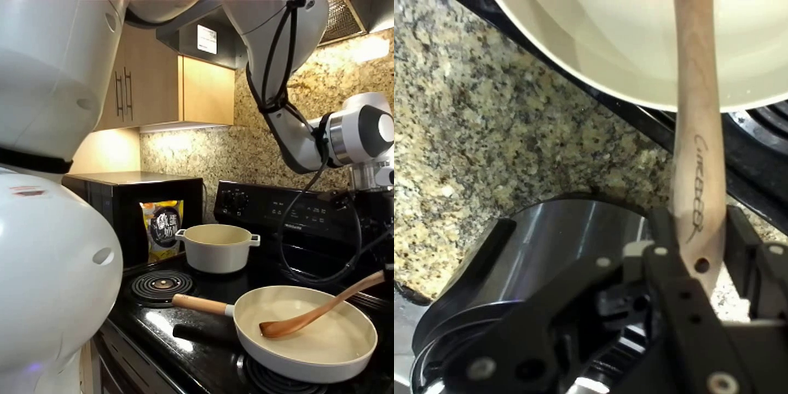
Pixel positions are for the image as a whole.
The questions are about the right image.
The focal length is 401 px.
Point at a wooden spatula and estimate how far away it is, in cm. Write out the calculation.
Position in the image: (700, 158)
Opposite edges: (674, 149), (724, 149)
Span in the image = 724 - 674 = 50 px
Actual span: about 2.0 cm
Depth = focal length * actual span / span in the image = 401 * 2.0 / 50 = 16.0 cm
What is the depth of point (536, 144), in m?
0.41
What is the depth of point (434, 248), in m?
0.50
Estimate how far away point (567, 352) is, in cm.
10.0
